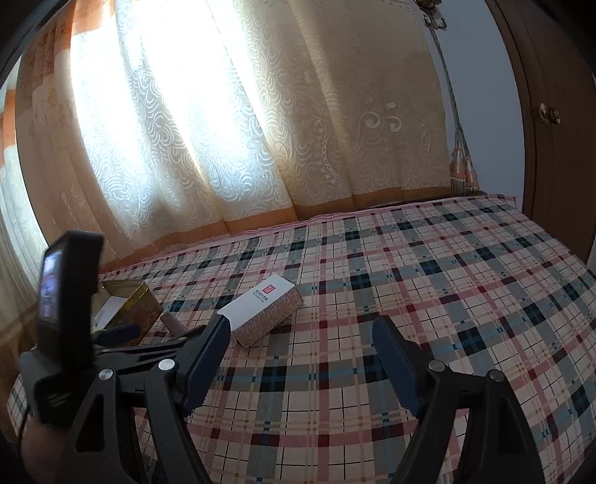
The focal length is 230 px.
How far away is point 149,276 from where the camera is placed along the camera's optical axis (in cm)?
40.5

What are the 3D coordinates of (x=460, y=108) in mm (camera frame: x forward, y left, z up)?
(336, -339, 290)

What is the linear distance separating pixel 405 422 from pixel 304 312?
0.469 feet

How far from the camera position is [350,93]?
30.7 cm

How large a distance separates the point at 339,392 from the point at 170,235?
0.491m

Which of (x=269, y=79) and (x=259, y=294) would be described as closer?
(x=259, y=294)

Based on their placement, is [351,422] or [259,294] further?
[259,294]

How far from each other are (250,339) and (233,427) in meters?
0.086

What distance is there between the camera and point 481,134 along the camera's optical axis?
0.354 metres

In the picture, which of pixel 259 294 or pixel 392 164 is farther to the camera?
pixel 392 164

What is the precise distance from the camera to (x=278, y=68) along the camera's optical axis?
0.297 meters

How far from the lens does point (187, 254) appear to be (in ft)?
1.426

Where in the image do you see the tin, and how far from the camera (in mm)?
(126, 308), 226 mm

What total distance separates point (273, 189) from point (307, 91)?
0.183 metres

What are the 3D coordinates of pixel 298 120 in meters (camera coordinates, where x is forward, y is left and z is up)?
(0.343, 0.000, 0.201)

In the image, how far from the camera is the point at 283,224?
1.411 feet

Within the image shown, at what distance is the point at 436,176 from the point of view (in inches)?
14.74

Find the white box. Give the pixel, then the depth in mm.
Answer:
(265, 310), 204 mm

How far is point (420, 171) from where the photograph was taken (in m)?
0.374
